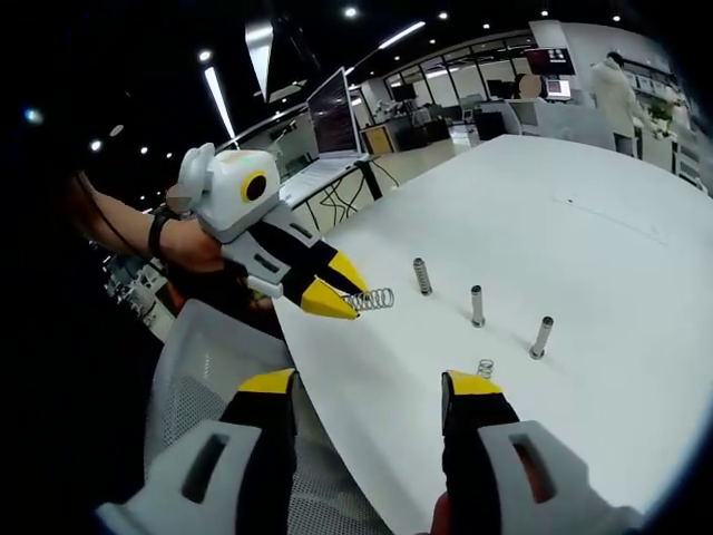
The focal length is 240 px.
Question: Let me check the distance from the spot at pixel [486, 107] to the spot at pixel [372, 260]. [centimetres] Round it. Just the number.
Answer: 487

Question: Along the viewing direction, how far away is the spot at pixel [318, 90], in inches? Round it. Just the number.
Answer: 21

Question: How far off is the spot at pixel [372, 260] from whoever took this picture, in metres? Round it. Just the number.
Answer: 0.45

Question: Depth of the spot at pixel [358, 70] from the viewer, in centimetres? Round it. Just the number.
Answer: 432

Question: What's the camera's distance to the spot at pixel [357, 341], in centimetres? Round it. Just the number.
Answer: 31

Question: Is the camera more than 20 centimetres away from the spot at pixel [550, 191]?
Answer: Yep.

